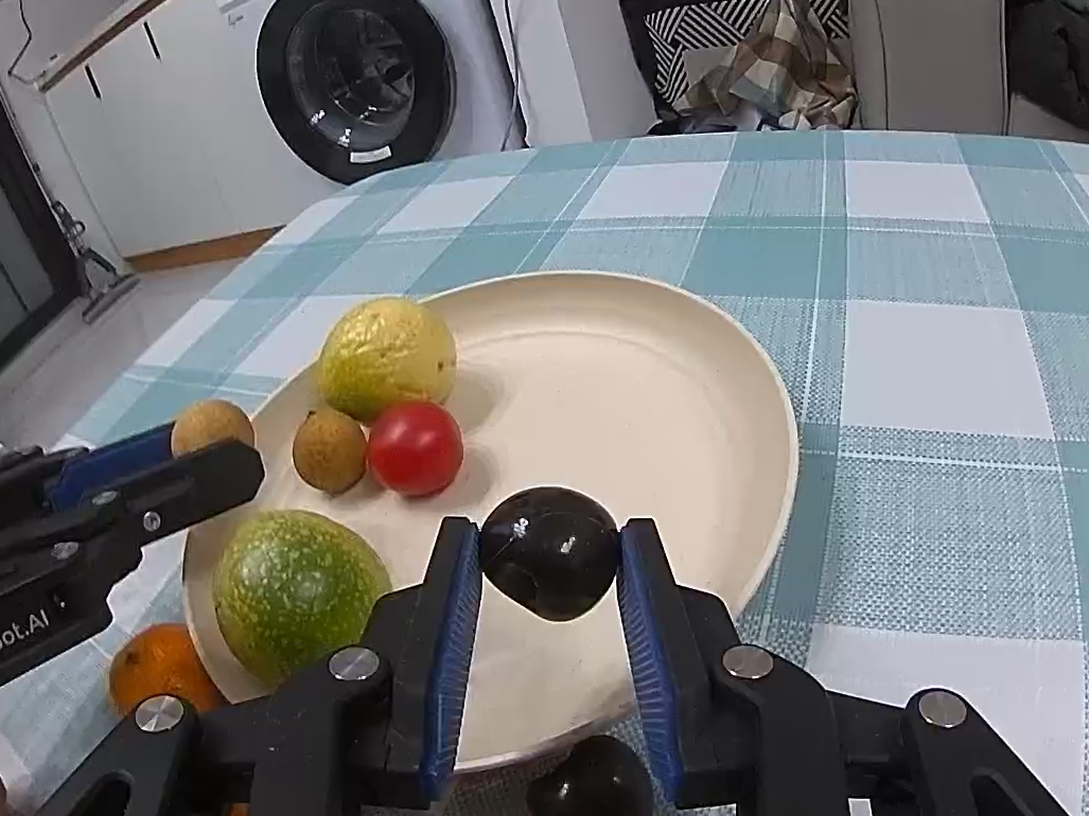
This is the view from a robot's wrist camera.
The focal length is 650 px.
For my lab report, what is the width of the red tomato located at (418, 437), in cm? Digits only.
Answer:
3.1
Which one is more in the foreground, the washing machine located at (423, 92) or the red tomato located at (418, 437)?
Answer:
red tomato
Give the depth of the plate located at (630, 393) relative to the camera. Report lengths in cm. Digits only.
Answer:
22.6
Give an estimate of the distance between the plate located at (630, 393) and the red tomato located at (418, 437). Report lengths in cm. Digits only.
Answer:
7.5
